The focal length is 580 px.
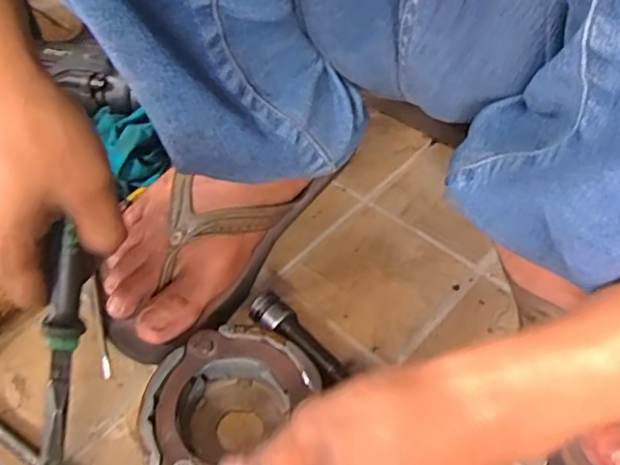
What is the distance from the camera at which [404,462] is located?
230 mm

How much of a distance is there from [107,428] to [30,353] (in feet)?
0.27

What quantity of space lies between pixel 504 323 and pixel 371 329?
8.6cm

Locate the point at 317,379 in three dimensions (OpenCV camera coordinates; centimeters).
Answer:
(0.4, 8.1, 32.0)

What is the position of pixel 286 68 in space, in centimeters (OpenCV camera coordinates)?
(-1.5, -10.0, 34.8)

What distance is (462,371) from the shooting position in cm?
23.9

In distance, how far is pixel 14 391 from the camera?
1.183 feet

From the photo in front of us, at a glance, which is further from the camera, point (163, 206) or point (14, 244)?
point (163, 206)

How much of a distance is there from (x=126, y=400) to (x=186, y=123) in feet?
0.61

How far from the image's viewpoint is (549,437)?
9.36 inches

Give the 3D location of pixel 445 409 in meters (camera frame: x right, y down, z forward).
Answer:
(0.054, 0.071, 0.234)

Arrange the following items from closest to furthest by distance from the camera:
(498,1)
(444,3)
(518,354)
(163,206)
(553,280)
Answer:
(518,354), (498,1), (444,3), (553,280), (163,206)

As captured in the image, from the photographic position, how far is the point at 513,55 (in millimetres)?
283

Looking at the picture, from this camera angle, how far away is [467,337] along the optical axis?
1.239ft

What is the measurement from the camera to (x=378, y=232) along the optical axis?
0.43 metres

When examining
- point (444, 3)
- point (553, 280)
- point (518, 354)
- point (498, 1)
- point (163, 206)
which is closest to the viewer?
point (518, 354)

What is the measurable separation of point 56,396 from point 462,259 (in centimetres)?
27.6

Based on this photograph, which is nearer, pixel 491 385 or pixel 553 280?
pixel 491 385

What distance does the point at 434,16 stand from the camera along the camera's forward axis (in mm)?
303

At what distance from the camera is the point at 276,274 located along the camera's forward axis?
0.41 m

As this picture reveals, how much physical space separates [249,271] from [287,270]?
0.102ft

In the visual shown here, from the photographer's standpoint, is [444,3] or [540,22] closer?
[540,22]

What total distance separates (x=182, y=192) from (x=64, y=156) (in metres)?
0.14
